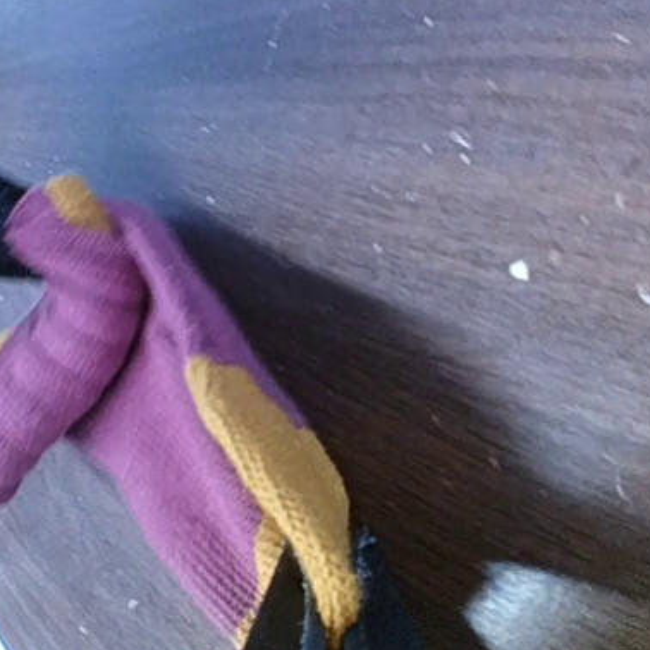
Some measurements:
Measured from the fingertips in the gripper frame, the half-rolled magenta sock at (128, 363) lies five centimetres to the left, zero centimetres up and five centimetres forward.
